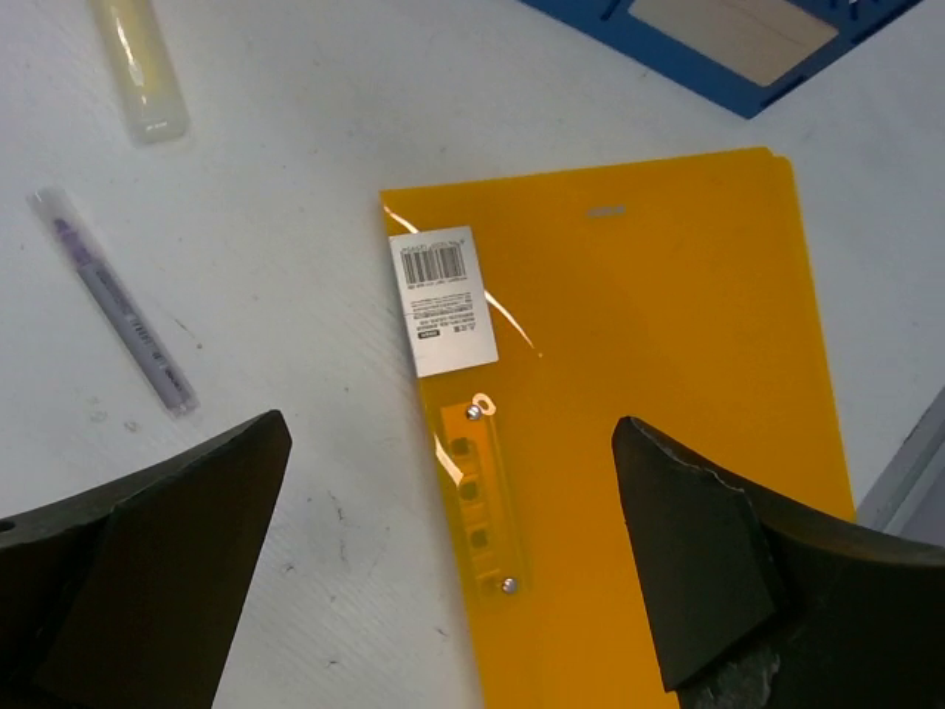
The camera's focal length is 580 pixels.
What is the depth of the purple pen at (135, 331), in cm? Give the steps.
Physical size ≈ 12.5 cm
Opposite edges: (41, 190), (190, 412)
Size in pixels = √((190 − 41)² + (412 − 190)²) = 267 px
Depth = focal length × physical size / size in pixels = 580 × 12.5 / 267 = 27.2 cm
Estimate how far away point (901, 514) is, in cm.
36.4
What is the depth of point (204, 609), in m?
0.11
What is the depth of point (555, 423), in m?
0.31
